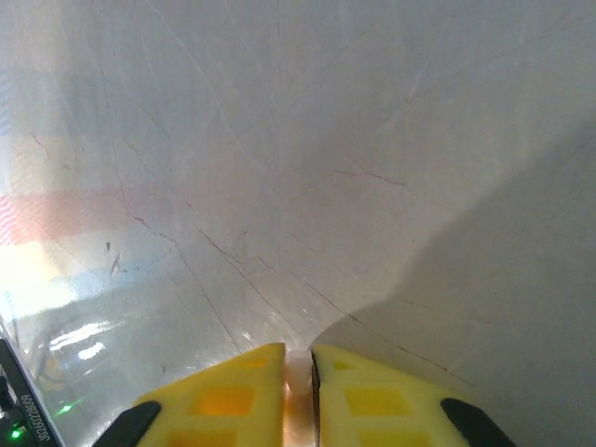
### Point (319,297) is how far from the camera?
~95 mm

### I need the actual distance from the small pale pink earbud at (298,380) to point (304,189), not the on-screen one.
~52 mm

### From the camera, how far is the small pale pink earbud at (298,380)?
~100 mm

### I'd like the distance from the camera to point (301,93).
~87 mm

### If I drew a straight line from point (525,390) to point (301,93), how long would it be?
~78 mm

